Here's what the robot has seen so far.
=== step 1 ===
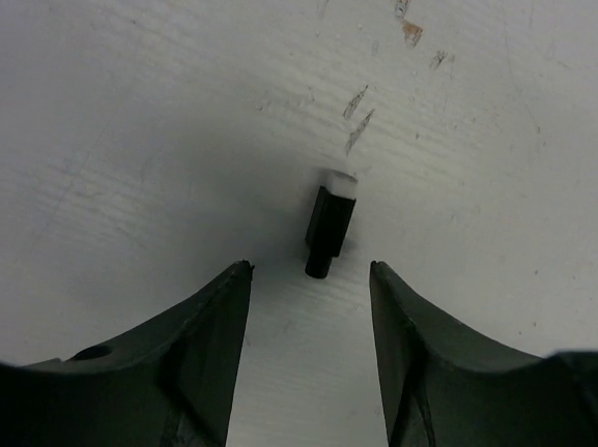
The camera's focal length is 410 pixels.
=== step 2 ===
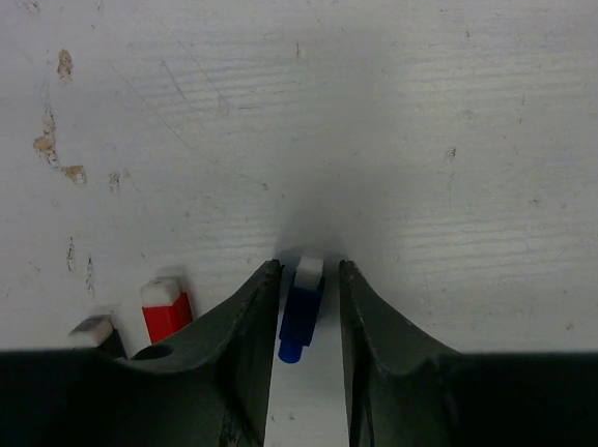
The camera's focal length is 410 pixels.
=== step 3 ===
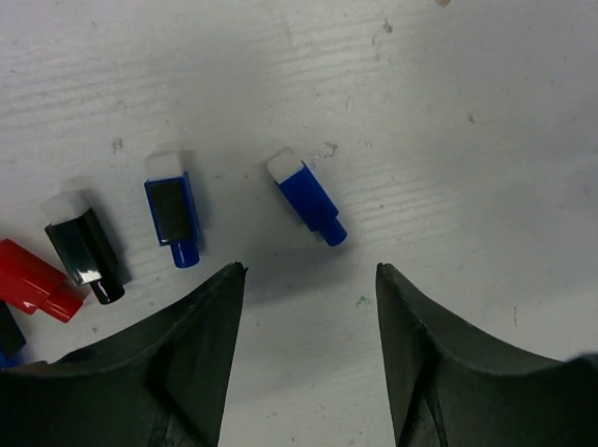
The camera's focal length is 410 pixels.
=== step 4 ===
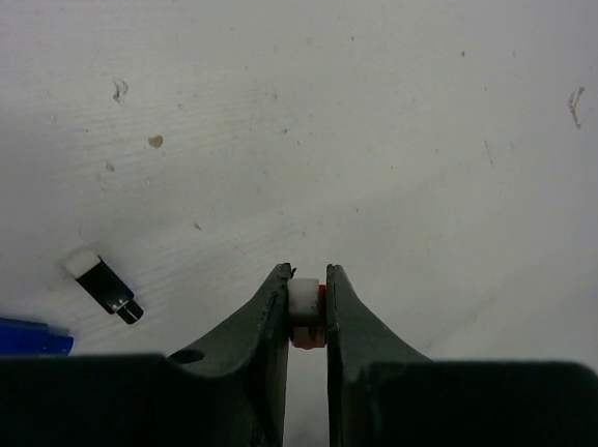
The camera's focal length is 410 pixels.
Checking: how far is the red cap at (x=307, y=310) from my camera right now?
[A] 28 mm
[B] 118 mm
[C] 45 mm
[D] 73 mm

B

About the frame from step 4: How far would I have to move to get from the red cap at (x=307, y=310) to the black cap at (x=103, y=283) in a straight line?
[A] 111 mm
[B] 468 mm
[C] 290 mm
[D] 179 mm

A

